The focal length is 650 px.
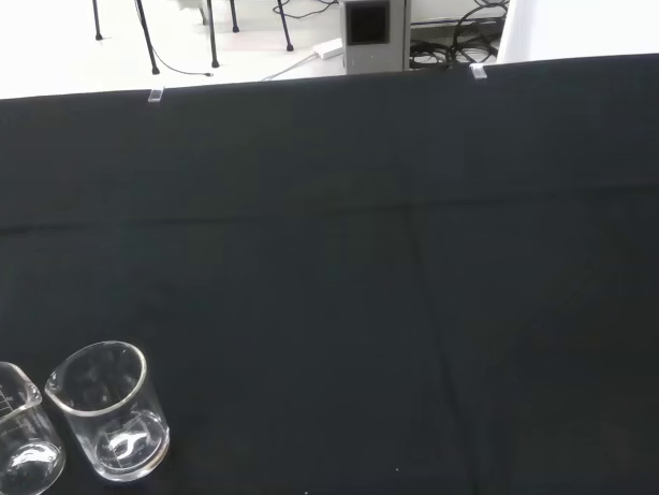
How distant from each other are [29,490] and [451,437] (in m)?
0.337

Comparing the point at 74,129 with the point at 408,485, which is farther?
the point at 74,129

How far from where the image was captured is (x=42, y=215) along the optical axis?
2.580 feet

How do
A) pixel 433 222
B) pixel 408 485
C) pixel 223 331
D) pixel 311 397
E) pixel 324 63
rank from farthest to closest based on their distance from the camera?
1. pixel 324 63
2. pixel 433 222
3. pixel 223 331
4. pixel 311 397
5. pixel 408 485

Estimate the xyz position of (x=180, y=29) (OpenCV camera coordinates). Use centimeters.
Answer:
(-66.0, -97.1, 293.7)

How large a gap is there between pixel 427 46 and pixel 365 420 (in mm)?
2343

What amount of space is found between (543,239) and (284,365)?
1.050ft

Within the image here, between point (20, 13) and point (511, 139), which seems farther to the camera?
point (20, 13)

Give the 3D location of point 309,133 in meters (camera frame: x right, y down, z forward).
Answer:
(-0.027, -0.157, 0.902)

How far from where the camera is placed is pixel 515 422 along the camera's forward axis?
0.548 meters

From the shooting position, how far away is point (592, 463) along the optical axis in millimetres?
519

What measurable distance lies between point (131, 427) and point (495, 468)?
282 mm

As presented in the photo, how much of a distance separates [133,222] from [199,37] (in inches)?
90.91

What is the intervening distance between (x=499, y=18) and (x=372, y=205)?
2.229 metres

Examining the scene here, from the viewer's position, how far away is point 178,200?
2.618 feet

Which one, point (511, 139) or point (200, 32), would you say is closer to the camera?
point (511, 139)

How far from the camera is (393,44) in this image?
2.267 m

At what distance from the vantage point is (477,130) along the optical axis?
890mm

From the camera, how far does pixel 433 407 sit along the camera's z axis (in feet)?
1.845

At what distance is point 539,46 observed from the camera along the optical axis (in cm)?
171.7

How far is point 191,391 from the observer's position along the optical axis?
0.584m

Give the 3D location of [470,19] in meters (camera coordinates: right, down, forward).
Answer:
(0.580, -0.937, 2.717)

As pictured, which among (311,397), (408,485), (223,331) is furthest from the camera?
(223,331)
